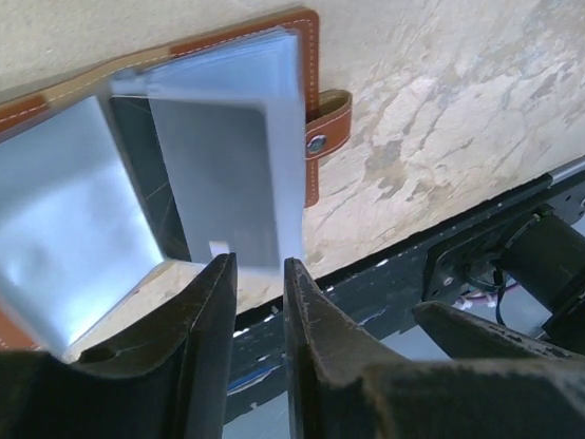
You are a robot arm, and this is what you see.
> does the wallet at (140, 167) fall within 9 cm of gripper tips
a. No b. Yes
b. Yes
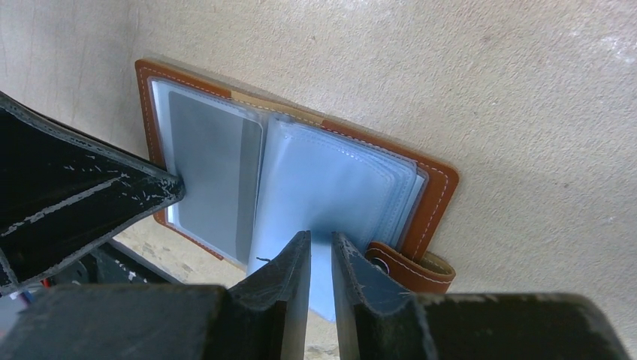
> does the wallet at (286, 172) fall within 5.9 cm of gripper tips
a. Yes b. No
a. Yes
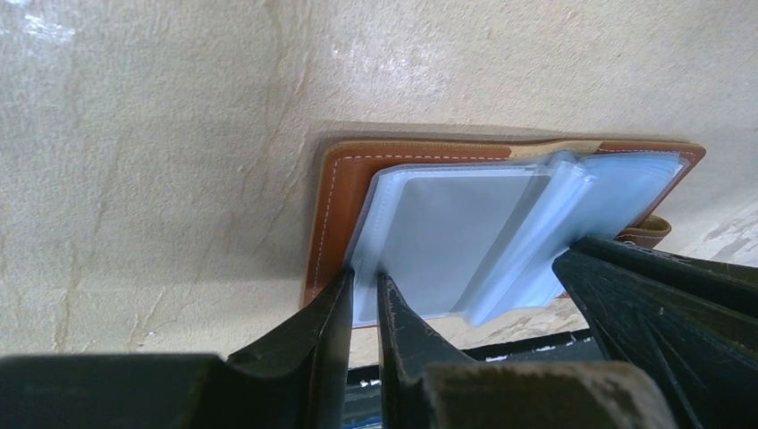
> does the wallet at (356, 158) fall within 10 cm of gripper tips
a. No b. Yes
b. Yes
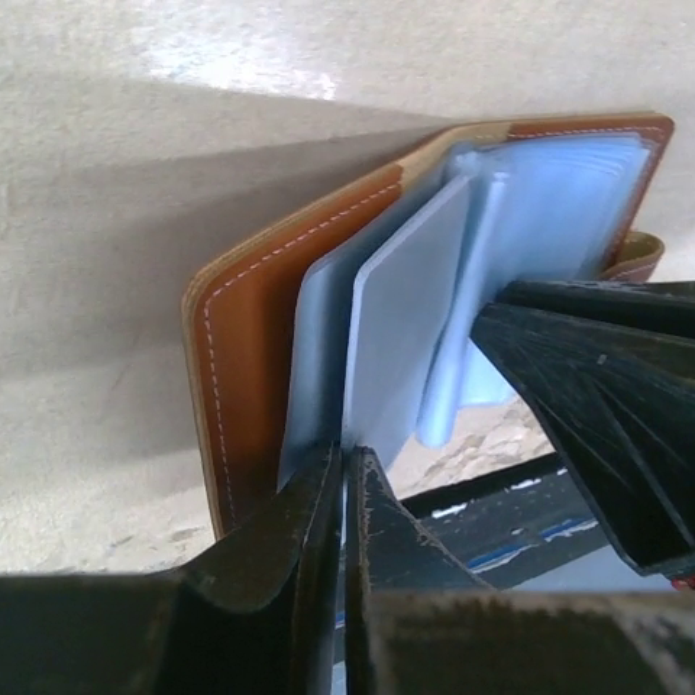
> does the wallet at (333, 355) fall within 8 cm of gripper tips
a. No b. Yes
b. Yes
